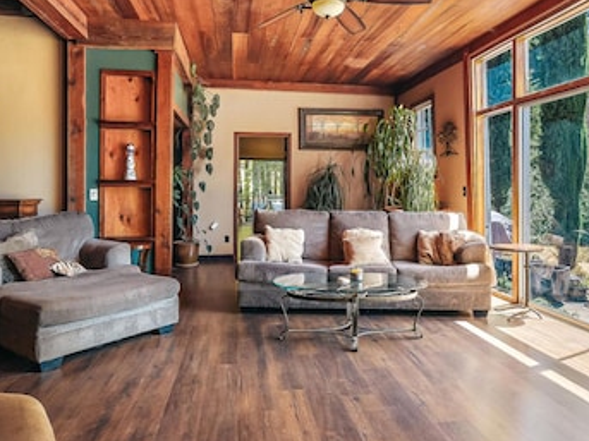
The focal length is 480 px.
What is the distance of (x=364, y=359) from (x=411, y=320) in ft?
3.70

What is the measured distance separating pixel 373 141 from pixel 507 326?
3.73 meters

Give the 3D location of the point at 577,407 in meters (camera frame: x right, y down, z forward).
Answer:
(1.50, 0.98, 2.51)

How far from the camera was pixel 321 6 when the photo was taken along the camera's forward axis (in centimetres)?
317

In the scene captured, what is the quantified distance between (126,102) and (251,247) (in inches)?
81.8

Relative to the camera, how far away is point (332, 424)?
2.38 metres

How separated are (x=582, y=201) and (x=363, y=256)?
1984mm

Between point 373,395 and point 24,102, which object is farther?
point 24,102

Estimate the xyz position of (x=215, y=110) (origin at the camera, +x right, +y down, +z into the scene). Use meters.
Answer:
(-1.20, -1.71, 7.37)

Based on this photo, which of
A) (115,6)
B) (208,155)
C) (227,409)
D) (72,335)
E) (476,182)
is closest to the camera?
(227,409)

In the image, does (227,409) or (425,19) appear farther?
(425,19)

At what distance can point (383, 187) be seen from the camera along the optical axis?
22.4 ft

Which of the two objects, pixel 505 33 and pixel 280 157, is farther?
pixel 280 157

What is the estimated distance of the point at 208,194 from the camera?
751 centimetres

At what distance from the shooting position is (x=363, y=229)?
502cm

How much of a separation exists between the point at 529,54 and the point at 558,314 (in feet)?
8.21

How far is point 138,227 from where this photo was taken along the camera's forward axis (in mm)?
5239

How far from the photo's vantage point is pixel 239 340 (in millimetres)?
3692

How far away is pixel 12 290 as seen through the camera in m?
3.35

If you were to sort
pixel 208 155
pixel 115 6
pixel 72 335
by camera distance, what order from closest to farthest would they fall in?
pixel 72 335 < pixel 115 6 < pixel 208 155

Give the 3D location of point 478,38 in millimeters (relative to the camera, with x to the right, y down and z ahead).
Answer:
(2060, -2037, 5153)

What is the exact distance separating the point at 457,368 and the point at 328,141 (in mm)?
5089

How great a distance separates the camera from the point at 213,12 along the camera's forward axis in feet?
15.1
